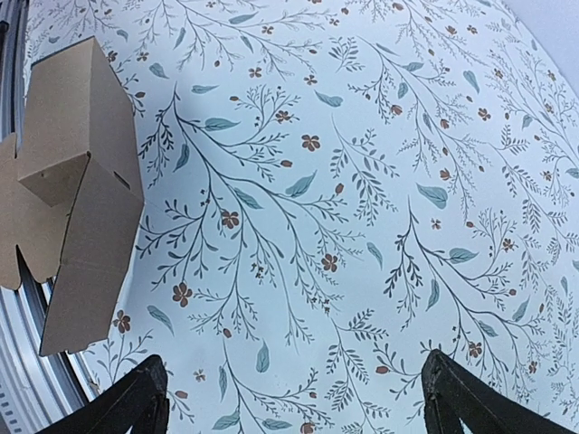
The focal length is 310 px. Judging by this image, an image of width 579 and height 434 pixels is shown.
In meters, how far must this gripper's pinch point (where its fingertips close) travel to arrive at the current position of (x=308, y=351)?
0.147

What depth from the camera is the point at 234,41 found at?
28.8cm

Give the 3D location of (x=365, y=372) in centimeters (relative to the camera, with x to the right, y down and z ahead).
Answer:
(6.1, 12.8, 22.6)

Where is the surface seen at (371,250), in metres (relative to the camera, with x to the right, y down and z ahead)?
(0.066, 0.028, 0.247)

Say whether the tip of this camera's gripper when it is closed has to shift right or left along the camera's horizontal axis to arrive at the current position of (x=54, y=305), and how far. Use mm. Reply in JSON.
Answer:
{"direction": "left", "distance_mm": 141}

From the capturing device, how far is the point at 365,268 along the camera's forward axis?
0.244 meters

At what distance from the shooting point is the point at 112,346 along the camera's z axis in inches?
8.76

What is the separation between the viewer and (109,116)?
0.192m

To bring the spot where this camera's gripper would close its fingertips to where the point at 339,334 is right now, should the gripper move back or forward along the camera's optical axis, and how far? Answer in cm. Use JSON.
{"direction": "forward", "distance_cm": 13.9}

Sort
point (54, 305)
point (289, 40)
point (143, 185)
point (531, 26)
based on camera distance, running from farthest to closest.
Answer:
point (531, 26) → point (289, 40) → point (143, 185) → point (54, 305)

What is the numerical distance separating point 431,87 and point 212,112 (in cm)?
22.6

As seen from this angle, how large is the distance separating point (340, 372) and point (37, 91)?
0.317 metres

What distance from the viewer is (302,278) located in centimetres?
24.1

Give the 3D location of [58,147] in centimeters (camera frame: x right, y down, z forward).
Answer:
(-14.3, -4.2, 15.0)

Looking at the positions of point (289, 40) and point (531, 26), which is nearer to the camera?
point (289, 40)

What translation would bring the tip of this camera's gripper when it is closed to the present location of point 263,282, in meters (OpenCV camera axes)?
(-0.023, 0.000, 0.146)

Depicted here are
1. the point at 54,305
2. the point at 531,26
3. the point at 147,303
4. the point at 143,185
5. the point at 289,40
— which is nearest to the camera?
the point at 54,305

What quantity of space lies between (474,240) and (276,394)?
22.1 centimetres

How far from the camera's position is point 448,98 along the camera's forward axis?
0.925 feet

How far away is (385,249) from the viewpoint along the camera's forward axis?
248 mm

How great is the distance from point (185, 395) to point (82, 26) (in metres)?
0.455

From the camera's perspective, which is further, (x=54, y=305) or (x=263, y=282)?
(x=263, y=282)

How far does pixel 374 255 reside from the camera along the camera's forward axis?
24.6cm

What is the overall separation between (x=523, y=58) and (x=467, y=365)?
399mm

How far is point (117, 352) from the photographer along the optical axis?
0.222 metres

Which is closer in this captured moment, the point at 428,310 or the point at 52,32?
the point at 428,310

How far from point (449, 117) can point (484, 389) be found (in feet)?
0.927
